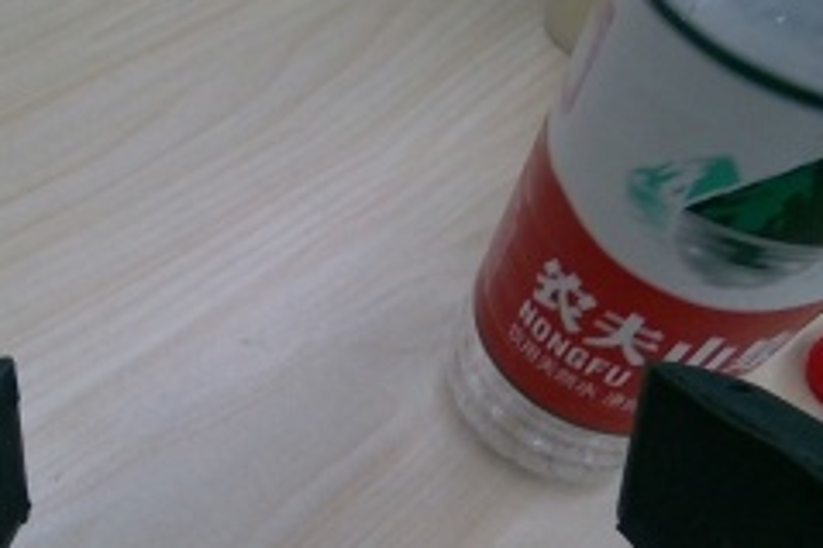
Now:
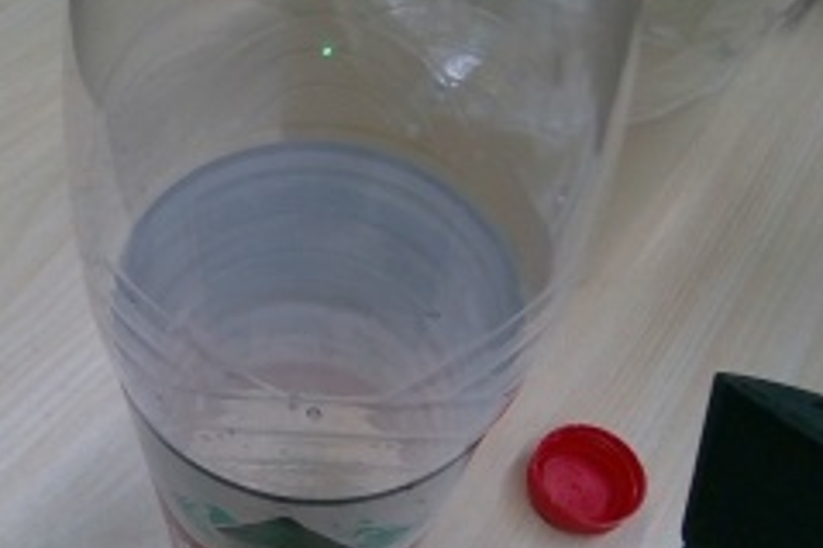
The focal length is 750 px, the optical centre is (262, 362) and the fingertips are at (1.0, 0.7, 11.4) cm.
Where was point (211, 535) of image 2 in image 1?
[660, 228]
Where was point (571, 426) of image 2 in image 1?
out of view
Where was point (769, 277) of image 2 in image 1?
out of view
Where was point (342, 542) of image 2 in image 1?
out of view
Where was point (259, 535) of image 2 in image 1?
[755, 204]
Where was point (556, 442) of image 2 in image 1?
out of view
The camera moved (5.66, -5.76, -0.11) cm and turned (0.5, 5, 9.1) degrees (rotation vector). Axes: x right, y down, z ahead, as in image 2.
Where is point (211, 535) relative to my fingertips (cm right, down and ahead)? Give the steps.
Same point in image 1: (660, 228)
Lens distortion: small
Corrected for the turn = (660, 228) rotated by (-0.5, -5, -9.1) degrees = (555, 186)
Disparity in y = 186 - 535 = -349 px
Pixels from centre = 186 - 362 = -176 px
Depth = (focal length * move down - pixels from centre * move ahead) / disparity = (750 * (-5.76) - (-176) * (-0.11)) / (-349) = (-4320 - 19.36) / (-349) = -4339.36 / (-349) = 12.4 cm
Right of the camera = (x - centre x) * depth / focal length = (211 - 262) * 12.4 / 750 = -0.8 cm
Down from the camera = (y - centre y) * depth / focal length = (535 - 362) * 12.4 / 750 = 2.9 cm
From the fingertips = (right, down, depth) - fingertips = (-0.8, 2.9, 12.4) - (1.0, 0.7, 11.4) = (-1.8, 2.2, 1.0) cm
Between the fingers? no
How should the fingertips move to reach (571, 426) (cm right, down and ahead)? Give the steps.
Same point in image 1: out of view, so can't triangulate
Depth by eye ~ 23.1 cm
Right of the camera = (x - centre x) * depth / focal length = (571 - 262) * 23.1 / 750 = 9.5 cm
Down from the camera = (y - centre y) * depth / focal length = (426 - 362) * 23.1 / 750 = 2.0 cm
From the fingertips = (right, down, depth) - fingertips = (9.5, 2.0, 23.1) - (1.0, 0.7, 11.4) = (8.5, 1.3, 11.7) cm
Between the fingers? no
